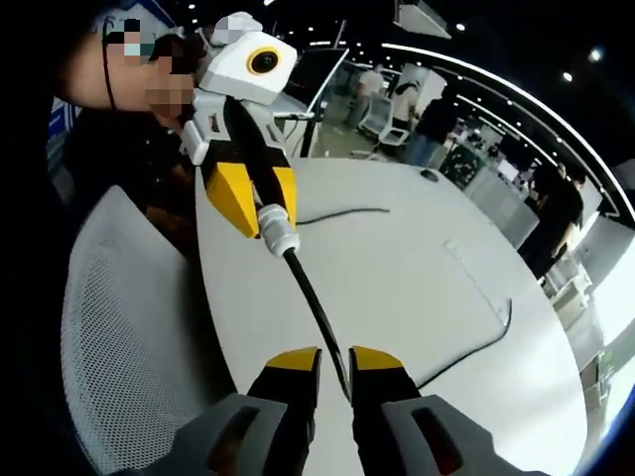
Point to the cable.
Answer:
(315,306)

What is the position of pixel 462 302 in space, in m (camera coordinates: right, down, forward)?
(0.311, 0.129, 0.396)

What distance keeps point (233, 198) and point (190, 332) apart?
0.233 metres

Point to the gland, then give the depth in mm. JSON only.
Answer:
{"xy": [280, 234], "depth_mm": 113}

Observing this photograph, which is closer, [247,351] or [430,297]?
[247,351]

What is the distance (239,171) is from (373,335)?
287mm

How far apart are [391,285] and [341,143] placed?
314.5 cm

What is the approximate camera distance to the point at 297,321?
28.3cm

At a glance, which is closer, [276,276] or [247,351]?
[247,351]

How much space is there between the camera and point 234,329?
24.7 cm

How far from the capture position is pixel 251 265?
32.5 centimetres

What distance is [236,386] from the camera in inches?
7.74

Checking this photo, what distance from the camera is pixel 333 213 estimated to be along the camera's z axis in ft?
1.563

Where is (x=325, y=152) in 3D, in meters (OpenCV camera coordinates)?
(-0.009, -1.244, 2.575)

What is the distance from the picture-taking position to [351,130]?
3704mm

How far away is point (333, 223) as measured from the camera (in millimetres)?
451

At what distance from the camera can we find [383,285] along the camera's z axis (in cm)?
37.2

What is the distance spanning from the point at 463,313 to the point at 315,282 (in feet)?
1.102

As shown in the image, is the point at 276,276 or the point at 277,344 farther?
the point at 276,276
